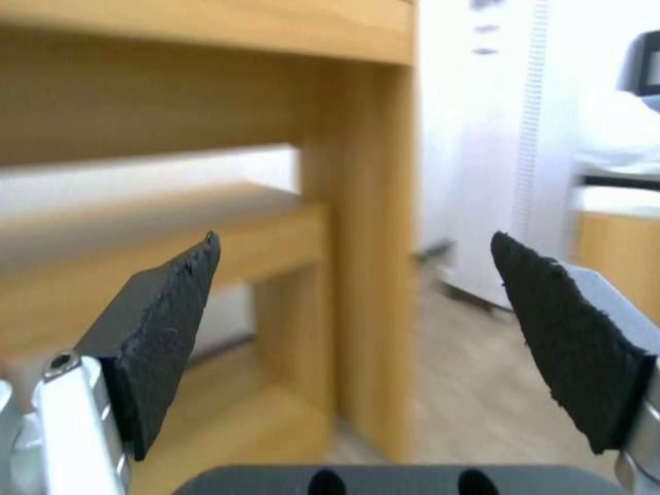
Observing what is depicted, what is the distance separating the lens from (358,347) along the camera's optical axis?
821 mm

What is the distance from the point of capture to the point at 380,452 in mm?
828

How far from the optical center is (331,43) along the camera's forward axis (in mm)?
550

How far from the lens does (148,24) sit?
389 millimetres

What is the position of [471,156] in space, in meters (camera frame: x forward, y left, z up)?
(1.337, -0.569, 0.271)

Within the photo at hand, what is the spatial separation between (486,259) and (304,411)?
35.94 inches

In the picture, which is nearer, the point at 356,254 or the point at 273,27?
the point at 273,27

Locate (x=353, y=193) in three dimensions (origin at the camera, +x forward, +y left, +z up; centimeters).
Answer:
(75.0, -5.1, 8.9)

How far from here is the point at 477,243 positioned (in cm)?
137.6

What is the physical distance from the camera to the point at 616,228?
37.63 inches

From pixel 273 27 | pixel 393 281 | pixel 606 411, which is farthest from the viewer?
pixel 393 281

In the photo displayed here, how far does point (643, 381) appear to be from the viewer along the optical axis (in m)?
0.071

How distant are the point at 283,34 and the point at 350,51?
0.423 feet

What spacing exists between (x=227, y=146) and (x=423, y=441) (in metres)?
0.737

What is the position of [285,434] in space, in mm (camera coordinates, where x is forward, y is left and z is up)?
(804, 110, -342)

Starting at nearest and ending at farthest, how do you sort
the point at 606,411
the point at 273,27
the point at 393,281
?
the point at 606,411 < the point at 273,27 < the point at 393,281

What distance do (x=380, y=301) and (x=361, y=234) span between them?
0.392 feet

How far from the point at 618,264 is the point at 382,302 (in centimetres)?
76.3

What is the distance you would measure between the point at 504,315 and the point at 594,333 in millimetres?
1511

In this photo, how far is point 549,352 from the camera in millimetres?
94

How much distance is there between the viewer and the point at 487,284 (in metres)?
1.367

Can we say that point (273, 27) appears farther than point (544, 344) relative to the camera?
Yes

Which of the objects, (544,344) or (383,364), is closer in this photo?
(544,344)
